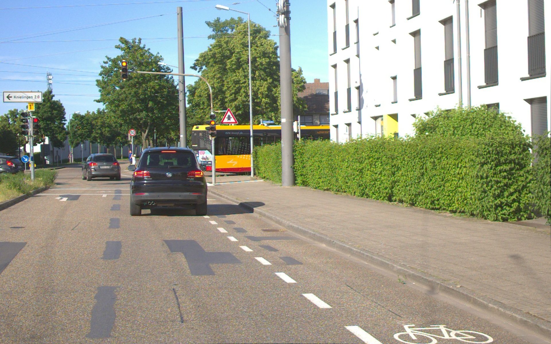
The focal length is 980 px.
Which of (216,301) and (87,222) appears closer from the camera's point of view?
(216,301)

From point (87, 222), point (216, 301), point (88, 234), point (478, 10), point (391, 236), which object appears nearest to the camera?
point (216, 301)

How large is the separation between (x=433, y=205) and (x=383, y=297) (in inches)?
450

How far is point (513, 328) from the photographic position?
8455 millimetres

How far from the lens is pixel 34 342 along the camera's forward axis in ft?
25.5

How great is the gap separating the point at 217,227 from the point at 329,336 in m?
11.6

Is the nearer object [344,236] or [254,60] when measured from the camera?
[344,236]

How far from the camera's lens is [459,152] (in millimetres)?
19563

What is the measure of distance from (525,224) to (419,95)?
18641 mm

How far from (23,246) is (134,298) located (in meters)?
5.85

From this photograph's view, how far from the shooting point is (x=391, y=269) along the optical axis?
499 inches

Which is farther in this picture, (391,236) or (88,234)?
(88,234)

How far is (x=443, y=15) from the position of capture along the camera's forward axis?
31667 mm

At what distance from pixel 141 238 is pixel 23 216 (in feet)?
20.1

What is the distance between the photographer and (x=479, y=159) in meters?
18.5

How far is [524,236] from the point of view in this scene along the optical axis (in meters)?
14.7

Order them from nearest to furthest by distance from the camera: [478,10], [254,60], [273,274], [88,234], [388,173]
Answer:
1. [273,274]
2. [88,234]
3. [388,173]
4. [478,10]
5. [254,60]

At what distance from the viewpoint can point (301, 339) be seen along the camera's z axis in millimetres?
7920

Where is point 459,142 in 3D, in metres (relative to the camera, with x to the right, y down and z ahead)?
(3.70, -0.51, 19.61)

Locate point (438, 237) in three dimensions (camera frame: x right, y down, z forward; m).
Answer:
(2.56, 1.06, 15.24)

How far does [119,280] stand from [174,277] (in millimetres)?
730

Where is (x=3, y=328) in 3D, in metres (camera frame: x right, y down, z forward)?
(-2.30, 1.36, 8.39)

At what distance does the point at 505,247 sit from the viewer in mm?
13364
